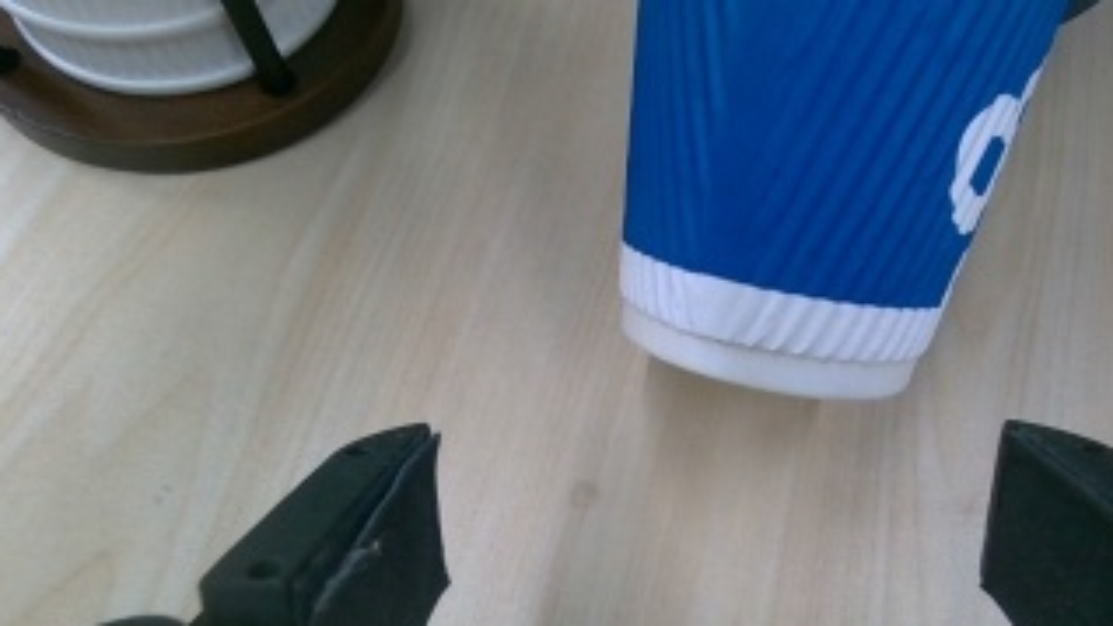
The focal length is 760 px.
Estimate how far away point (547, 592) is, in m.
0.15
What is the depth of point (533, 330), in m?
0.17
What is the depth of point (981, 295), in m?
0.18
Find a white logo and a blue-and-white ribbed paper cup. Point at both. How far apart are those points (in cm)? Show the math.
White logo: at (992, 127), depth ≈ 11.0 cm
Blue-and-white ribbed paper cup: at (827, 110), depth ≈ 10.4 cm
Gap in the image plane ≈ 2.6 cm
Depth gap = 11.0 - 10.4 = 0.6 cm
Distance = sqrt(gap in the image plane^2 + depth gap^2) = sqrt(2.6^2 + 0.6^2) = 2.7 cm
